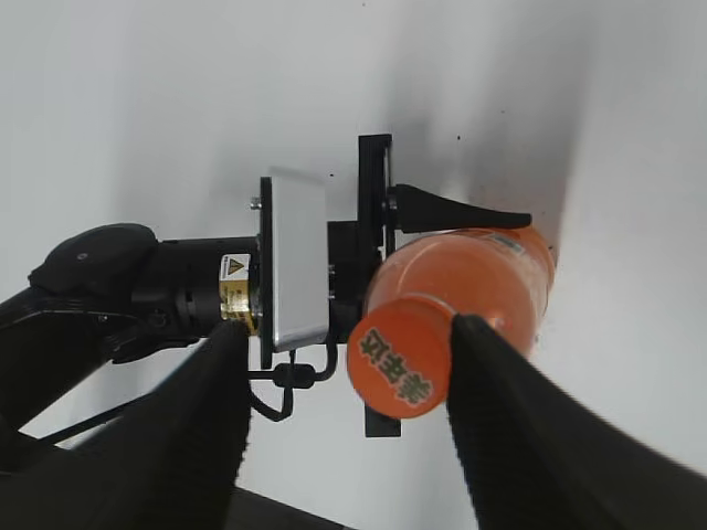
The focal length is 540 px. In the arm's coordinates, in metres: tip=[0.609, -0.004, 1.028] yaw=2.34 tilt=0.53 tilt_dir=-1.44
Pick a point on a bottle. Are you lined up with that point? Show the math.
Bottle: at (487, 276)
Where the gripper would land: (387, 332)
Gap right in the image ≈ 0.018 m
Gap up in the image ≈ 0.010 m
Image right, in the arm's axes = (cos(yaw), sin(yaw)) = (cos(2.34), sin(2.34)) = (-0.696, 0.718)
Image up, in the arm's axes = (-sin(yaw), cos(yaw)) = (-0.718, -0.696)
Move = gap right * image right + gap up * image up = 0.018 * (-0.696, 0.718) + 0.010 * (-0.718, -0.696) = (-0.020, 0.006) m
Goal = tip + move = (0.609, -0.004) + (-0.020, 0.006) = (0.589, 0.002) m
Distance to move = sqrt((-0.020)^2 + 0.006^2) = 0.021 m
Lined up (within 0.02 m)? 0.021 >= 0.02, so no
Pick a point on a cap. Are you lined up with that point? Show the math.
Cap: at (401, 353)
Where the gripper would land: (387, 332)
Gap right in the image ≈ 0.004 m
Gap up in the image ≈ -0.004 m
Image right, in the arm's axes = (cos(yaw), sin(yaw)) = (cos(2.34), sin(2.34)) = (-0.696, 0.718)
Image up, in the arm's axes = (-sin(yaw), cos(yaw)) = (-0.718, -0.696)
Move = gap right * image right + gap up * image up = 0.004 * (-0.696, 0.718) + (-0.004) * (-0.718, -0.696) = (0.000, 0.006) m
Goal = tip + move = (0.609, -0.004) + (0.000, 0.006) = (0.609, 0.002) m
Distance to move = sqrt(0.000^2 + 0.006^2) = 0.006 m
Lined up (within 0.02 m)? 0.006 < 0.02, so yes
